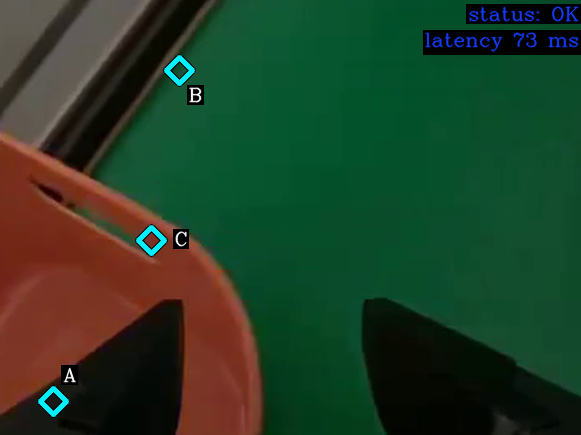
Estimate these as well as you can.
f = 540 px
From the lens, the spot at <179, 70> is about 30 centimetres away.
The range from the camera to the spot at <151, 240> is 14 centimetres.
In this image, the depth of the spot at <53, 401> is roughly 6 centimetres.
